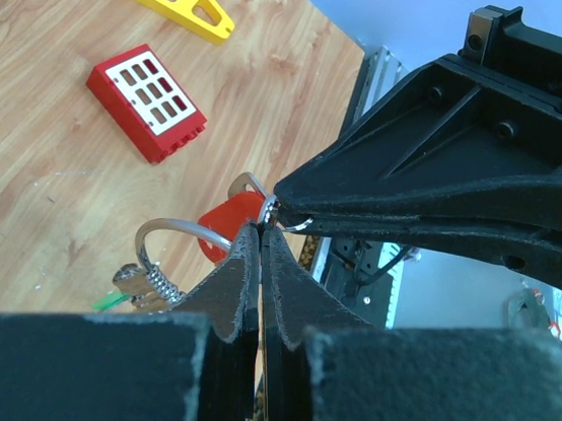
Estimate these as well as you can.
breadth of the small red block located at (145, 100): 6.8 cm
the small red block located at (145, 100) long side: 10.1 cm
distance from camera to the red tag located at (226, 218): 17.0 cm
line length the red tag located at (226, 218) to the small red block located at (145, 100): 26.6 cm
